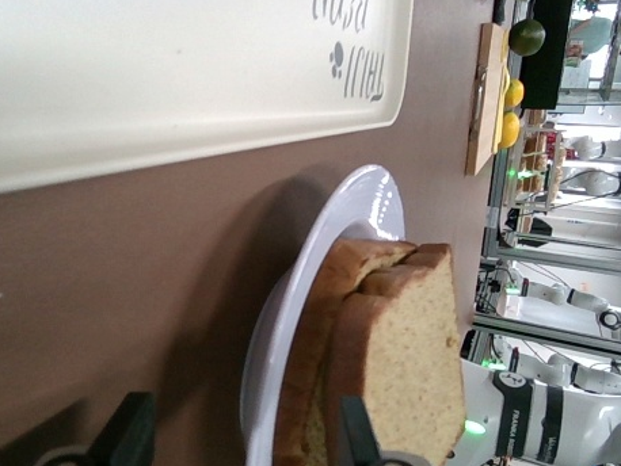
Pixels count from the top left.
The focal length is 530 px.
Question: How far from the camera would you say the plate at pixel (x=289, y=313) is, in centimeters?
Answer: 19.4 centimeters

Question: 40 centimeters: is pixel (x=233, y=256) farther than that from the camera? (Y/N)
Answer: N

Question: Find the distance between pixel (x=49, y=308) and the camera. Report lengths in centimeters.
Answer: 13.0 centimeters

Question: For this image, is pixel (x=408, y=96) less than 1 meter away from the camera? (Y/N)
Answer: Y

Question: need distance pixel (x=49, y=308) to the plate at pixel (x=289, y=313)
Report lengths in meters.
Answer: 0.087 meters

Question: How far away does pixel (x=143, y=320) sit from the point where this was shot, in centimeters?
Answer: 16.6 centimeters

